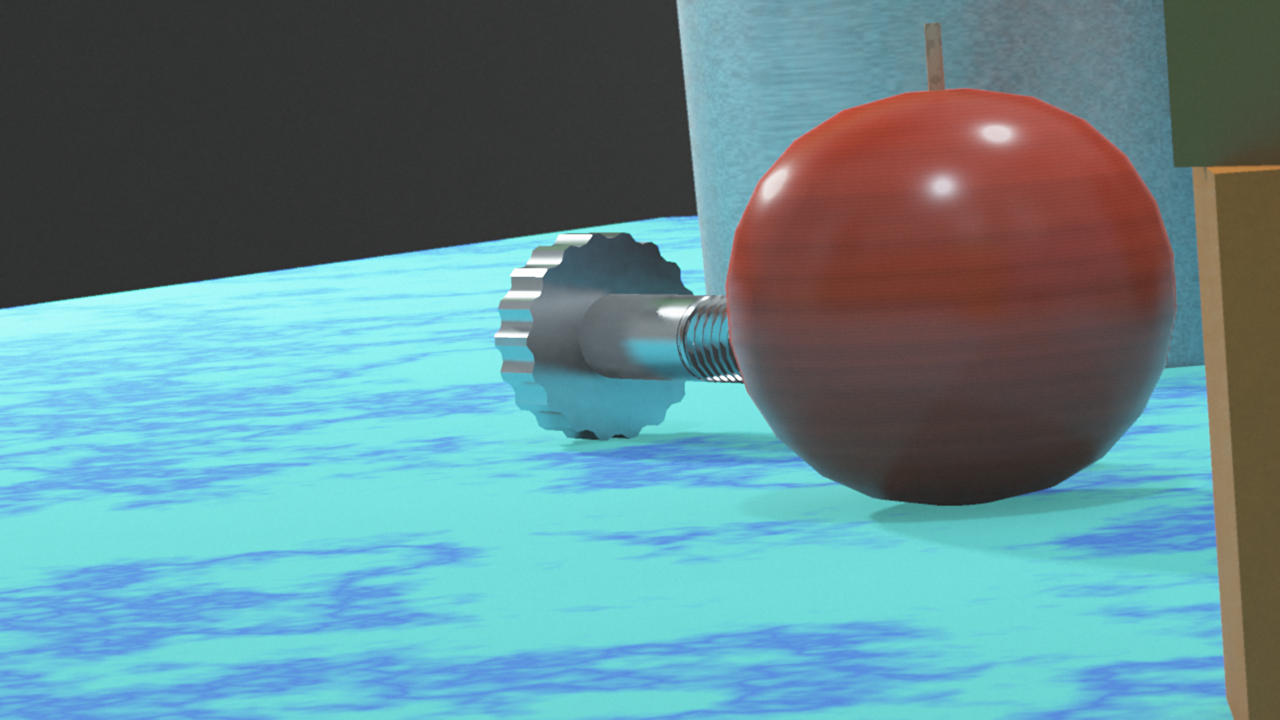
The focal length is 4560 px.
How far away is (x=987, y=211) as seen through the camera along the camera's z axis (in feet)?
2.152

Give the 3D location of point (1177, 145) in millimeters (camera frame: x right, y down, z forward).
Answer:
(53, -21, 450)

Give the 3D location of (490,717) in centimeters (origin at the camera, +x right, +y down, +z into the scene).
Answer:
(-1.7, 4.0, 50.5)

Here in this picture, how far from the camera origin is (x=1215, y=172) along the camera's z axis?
43.3 centimetres

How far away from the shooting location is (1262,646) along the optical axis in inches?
17.06

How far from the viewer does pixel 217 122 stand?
3.851 m

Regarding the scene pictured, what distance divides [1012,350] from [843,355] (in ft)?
0.080

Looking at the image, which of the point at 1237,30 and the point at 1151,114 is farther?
the point at 1151,114

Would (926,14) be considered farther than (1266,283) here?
Yes

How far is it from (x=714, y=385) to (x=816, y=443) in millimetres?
276

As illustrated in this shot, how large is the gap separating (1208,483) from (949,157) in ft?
0.231

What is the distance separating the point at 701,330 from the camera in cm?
80.1

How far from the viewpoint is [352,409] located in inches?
37.59

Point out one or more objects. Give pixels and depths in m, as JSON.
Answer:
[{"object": "bolt", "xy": [607, 336], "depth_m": 0.824}]

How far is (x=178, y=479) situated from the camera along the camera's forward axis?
0.823m

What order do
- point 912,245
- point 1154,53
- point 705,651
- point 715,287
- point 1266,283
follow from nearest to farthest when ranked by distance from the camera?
point 1266,283 → point 705,651 → point 912,245 → point 1154,53 → point 715,287

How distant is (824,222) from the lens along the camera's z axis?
66.2cm

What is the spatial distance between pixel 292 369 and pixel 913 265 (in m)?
0.452
